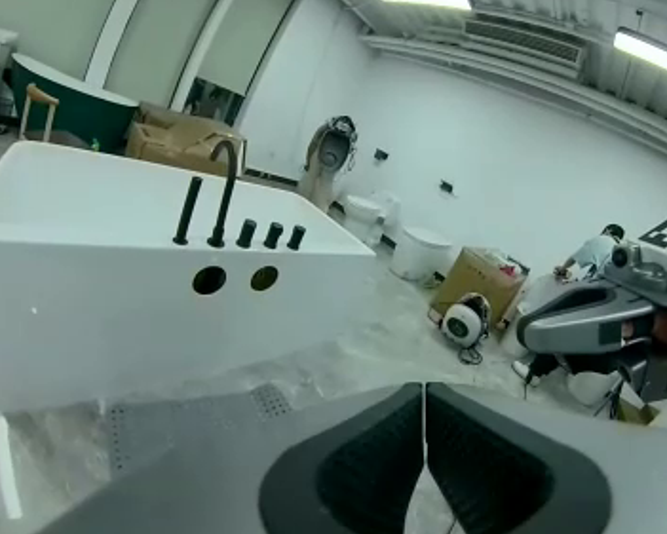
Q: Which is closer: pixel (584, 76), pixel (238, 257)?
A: pixel (238, 257)
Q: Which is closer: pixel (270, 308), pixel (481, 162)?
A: pixel (270, 308)
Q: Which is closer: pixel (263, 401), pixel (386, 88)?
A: pixel (263, 401)
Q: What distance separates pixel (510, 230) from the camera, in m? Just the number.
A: 2.66
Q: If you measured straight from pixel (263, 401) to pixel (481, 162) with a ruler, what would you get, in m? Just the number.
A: 3.12
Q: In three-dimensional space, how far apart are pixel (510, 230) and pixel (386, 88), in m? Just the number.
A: 2.73
